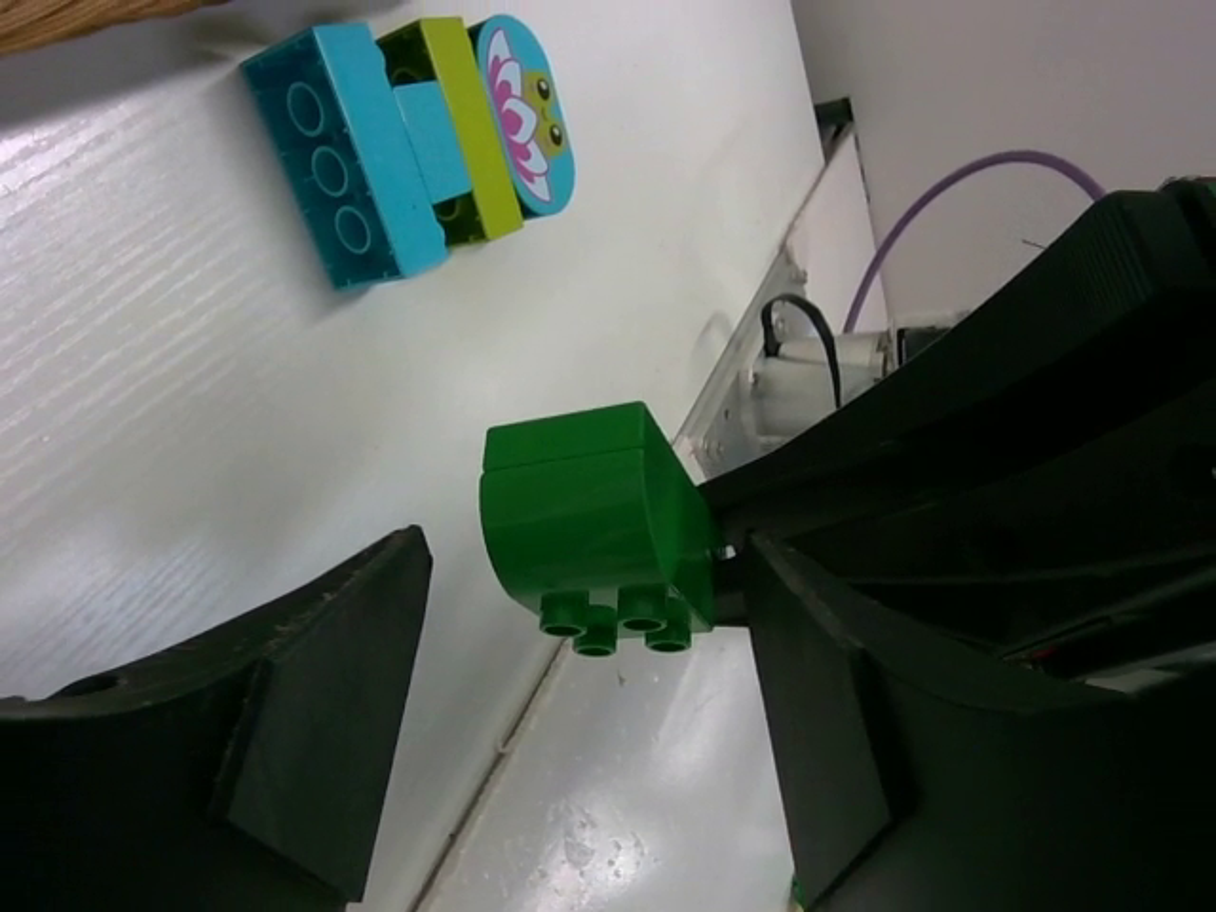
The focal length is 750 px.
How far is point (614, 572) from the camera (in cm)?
13.0
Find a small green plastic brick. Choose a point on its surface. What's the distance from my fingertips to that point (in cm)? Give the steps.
Where the fingertips would meet: pixel (581, 549), depth ≈ 14.9 cm
Small green plastic brick: pixel (597, 523), depth ≈ 12.7 cm
Ahead = object depth − fingertip depth = 12.7 − 14.9 = -2.2 cm
Right of the fingertips ≈ 0.4 cm
Down from the fingertips ≈ -0.7 cm
Distance = √(ahead² + right² + down²) = √((-2.2)² + 0.4² + (-0.7)²) = 2.3 cm
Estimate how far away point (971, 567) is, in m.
0.13
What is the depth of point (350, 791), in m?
0.11
